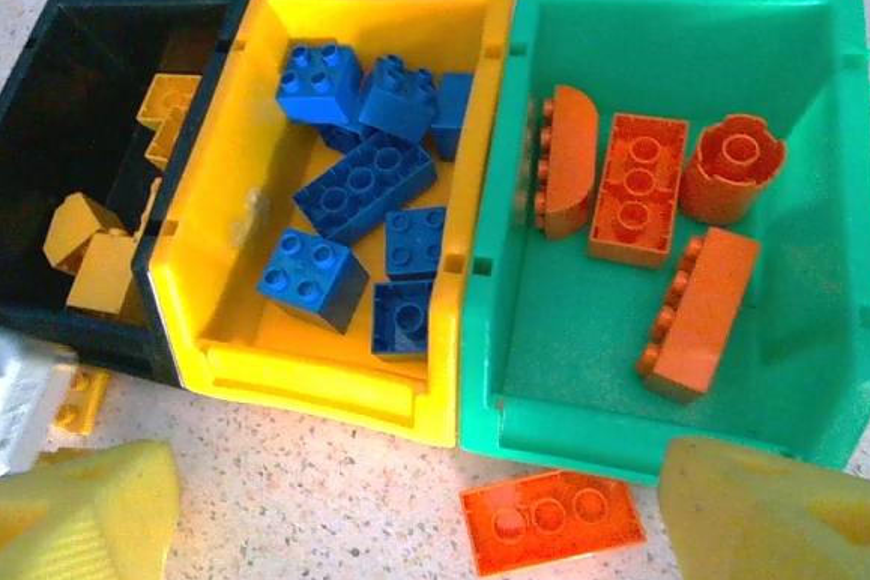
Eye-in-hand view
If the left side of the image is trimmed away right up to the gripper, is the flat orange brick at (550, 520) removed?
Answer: no
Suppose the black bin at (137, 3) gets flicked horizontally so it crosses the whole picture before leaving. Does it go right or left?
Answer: right
